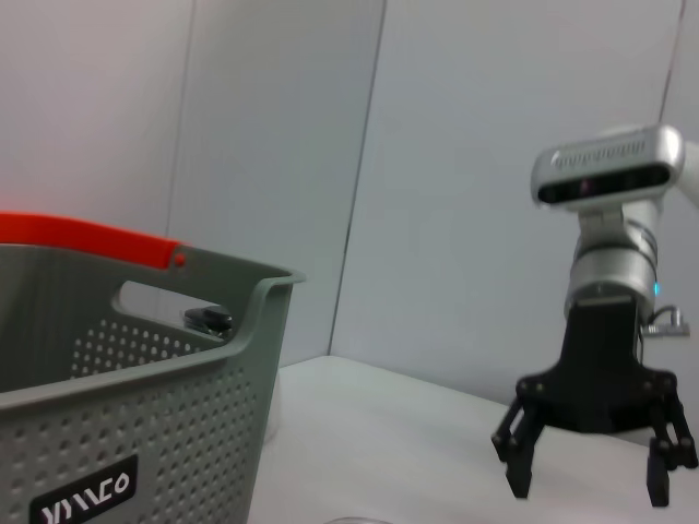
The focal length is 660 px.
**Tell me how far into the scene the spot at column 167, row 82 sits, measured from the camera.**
631mm

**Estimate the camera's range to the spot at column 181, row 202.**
681mm

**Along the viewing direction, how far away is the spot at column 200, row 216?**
711mm

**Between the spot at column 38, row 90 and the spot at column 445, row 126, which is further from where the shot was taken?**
the spot at column 445, row 126

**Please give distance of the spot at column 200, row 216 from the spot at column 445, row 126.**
411mm

